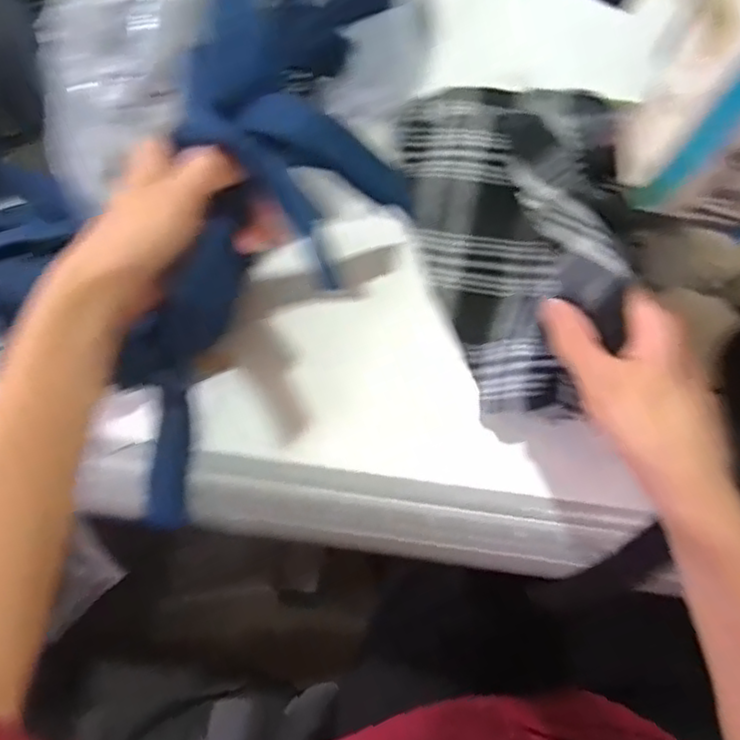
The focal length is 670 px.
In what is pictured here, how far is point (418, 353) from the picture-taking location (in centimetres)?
41.5

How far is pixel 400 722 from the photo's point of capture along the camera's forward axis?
494 millimetres

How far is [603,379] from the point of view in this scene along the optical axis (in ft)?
1.090

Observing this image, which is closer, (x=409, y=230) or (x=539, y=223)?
(x=539, y=223)

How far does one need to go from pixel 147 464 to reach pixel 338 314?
146 mm

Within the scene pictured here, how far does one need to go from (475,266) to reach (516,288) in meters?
0.032

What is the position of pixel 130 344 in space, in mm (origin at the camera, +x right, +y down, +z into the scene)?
(-133, -14, 373)

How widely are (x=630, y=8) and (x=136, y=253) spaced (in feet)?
1.338

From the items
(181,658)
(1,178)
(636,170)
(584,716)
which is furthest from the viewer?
(181,658)

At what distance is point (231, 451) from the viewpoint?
39.6cm

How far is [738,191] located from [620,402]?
0.110 m

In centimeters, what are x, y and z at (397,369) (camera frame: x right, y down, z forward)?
(1.7, 0.0, 41.6)

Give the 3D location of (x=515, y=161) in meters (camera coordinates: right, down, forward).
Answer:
(0.093, -0.133, 0.428)

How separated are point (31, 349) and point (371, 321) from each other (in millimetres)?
193

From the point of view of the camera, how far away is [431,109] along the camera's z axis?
1.513 ft

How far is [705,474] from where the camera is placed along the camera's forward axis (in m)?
0.310

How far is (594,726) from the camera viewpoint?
0.498 m

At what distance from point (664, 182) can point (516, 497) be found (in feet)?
0.610

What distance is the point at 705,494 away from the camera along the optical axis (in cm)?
30.7

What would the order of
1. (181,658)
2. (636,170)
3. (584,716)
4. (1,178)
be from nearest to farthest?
(636,170), (1,178), (584,716), (181,658)

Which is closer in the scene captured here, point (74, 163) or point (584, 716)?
point (74, 163)

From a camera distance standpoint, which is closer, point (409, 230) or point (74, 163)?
point (74, 163)

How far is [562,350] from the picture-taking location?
13.70 inches
